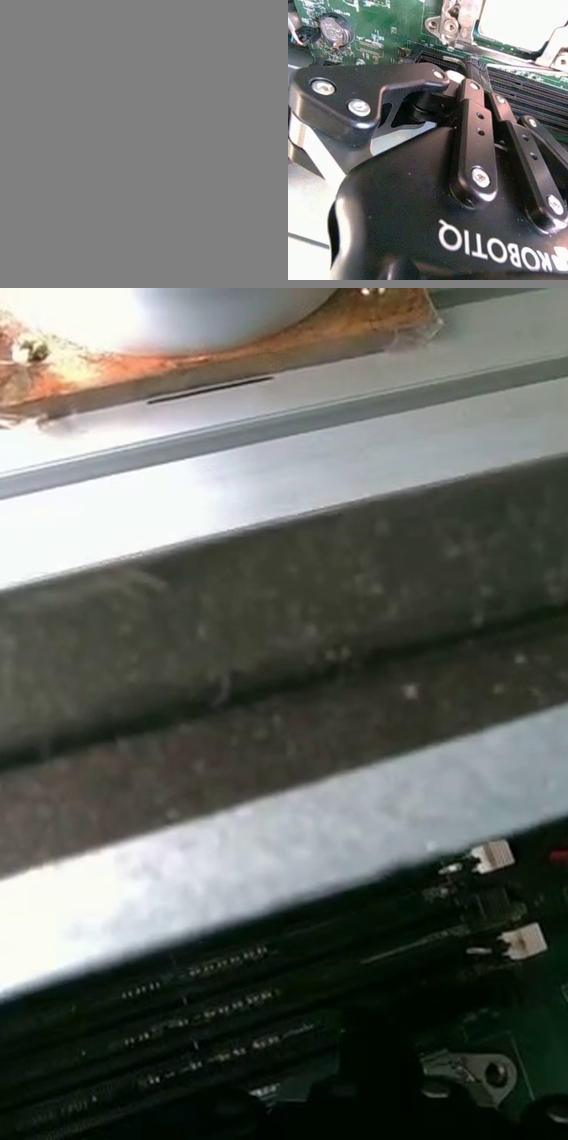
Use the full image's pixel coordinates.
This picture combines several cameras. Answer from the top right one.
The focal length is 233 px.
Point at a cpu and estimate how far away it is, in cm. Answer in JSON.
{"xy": [527, 24], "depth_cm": 12.3}
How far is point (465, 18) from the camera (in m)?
0.129
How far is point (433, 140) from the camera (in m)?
0.076
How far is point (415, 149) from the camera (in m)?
0.070
